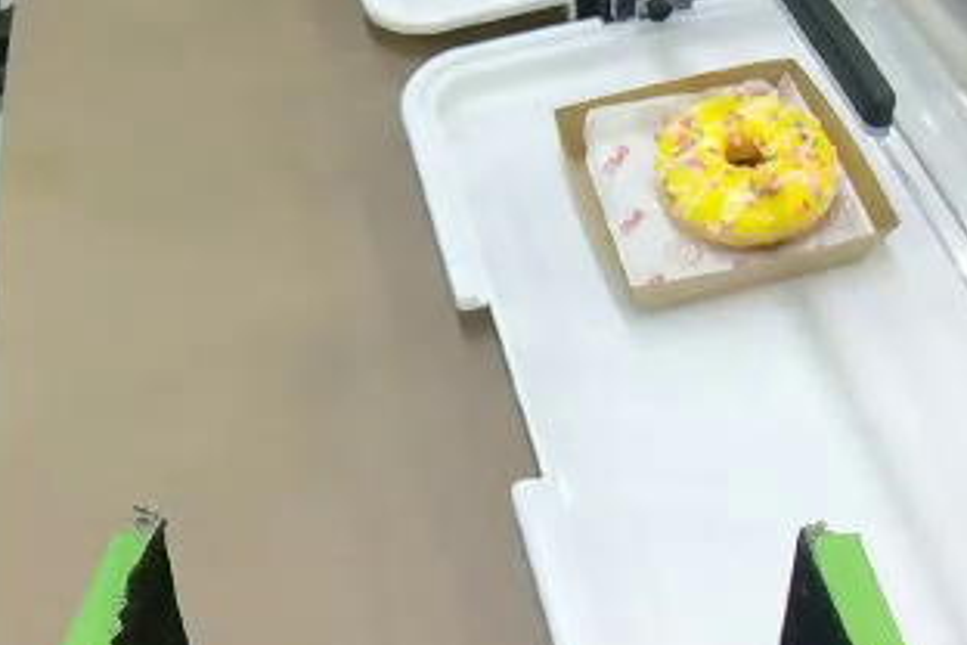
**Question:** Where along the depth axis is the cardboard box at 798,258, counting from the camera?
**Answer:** 529 millimetres.

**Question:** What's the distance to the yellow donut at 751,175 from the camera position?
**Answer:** 548 millimetres.

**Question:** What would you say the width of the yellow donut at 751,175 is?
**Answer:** 93 millimetres.

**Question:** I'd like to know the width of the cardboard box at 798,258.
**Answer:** 151 millimetres.

